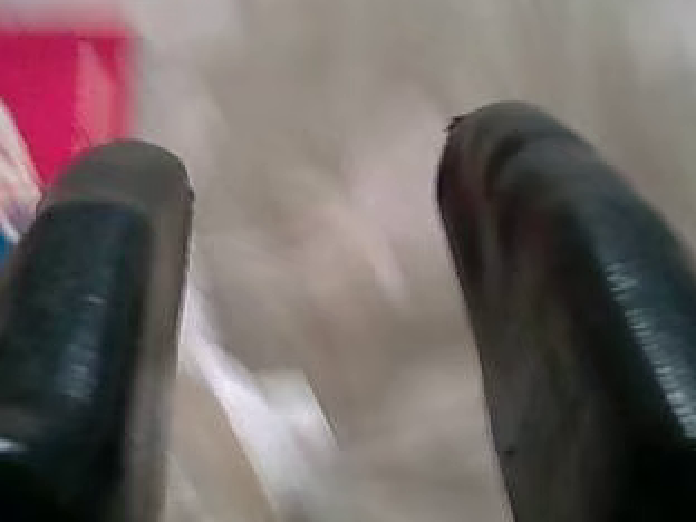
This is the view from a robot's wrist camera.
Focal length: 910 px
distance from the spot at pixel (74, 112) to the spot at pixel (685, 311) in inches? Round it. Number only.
6

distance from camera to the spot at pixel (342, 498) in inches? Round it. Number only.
8

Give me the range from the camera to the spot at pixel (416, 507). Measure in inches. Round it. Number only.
8

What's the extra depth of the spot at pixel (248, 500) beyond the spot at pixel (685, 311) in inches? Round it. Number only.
4

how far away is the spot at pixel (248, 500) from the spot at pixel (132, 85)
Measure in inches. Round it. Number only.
4

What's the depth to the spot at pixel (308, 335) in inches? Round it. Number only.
8

